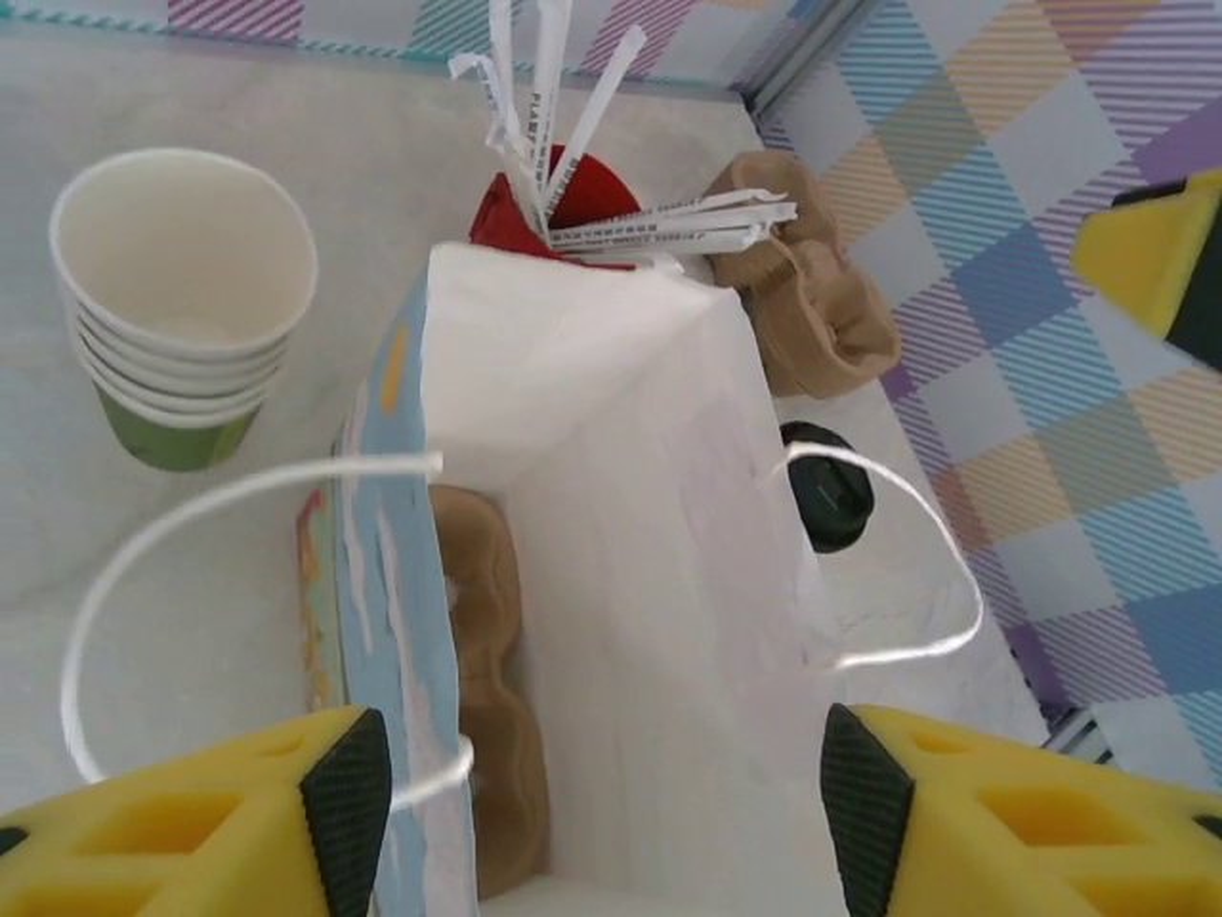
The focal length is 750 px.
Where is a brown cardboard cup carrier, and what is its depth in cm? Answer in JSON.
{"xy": [808, 323], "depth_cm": 58.7}
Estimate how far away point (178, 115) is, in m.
0.482
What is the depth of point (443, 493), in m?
0.428
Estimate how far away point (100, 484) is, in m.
0.385
